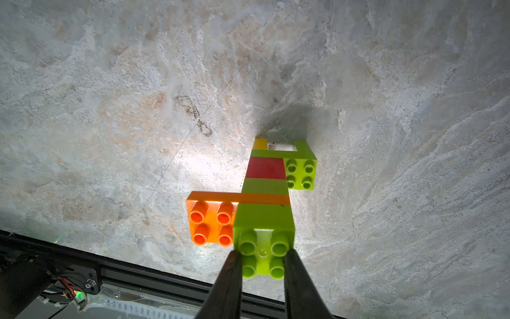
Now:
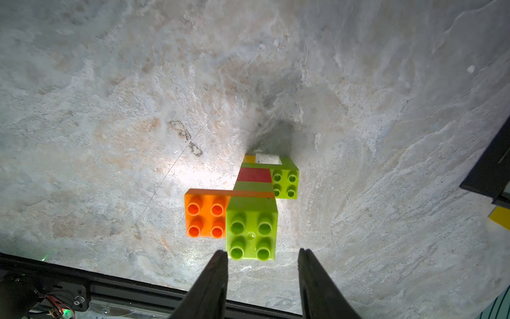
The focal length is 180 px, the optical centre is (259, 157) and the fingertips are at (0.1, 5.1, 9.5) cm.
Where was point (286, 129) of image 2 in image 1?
[306, 105]
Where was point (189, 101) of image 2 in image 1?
[197, 73]
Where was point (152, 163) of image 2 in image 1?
[158, 143]
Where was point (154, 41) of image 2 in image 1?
[158, 1]
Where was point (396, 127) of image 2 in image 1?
[437, 102]
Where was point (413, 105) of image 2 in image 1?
[461, 75]
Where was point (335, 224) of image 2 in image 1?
[357, 215]
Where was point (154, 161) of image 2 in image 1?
[161, 141]
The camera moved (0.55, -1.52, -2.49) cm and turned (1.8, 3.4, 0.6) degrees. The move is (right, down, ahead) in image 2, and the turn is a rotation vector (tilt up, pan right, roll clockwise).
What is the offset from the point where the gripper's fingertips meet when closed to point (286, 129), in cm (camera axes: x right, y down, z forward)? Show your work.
Same point in image 1: (306, 105)
Lens distortion: small, but non-square pixels can throw off triangulation
Depth by eye ≈ 23.6 cm
Right of the camera ≈ 3.5 cm
Down from the camera ≈ -3.5 cm
From the fingertips = (right, down, depth) - fingertips = (3.5, -3.5, 23.6) - (0.1, 5.1, 9.5) = (3.4, -8.6, 14.1) cm
Between the fingers? no
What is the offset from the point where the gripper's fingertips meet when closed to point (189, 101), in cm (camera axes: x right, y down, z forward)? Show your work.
Same point in image 1: (197, 73)
Lens distortion: small
Corrected for the turn = (197, 73) rotated by (-1.8, -3.4, -0.6) degrees = (185, 79)
Parallax in y = 79 - 101 = -22 px
Pixels from centre = 79 - 157 = -78 px
Depth = (focal length × move down - pixels from centre × move ahead) / parallax = (180 × (-1.52) - (-78) × (-2.49)) / (-22) = (-273.6 - 194.22) / (-22) = -467.82 / (-22) = 21.3 cm
Right of the camera ≈ -8.4 cm
Down from the camera ≈ -6.2 cm
From the fingertips = (right, down, depth) - fingertips = (-8.4, -6.2, 21.3) - (0.1, 5.1, 9.5) = (-8.5, -11.3, 11.8) cm
Between the fingers? no
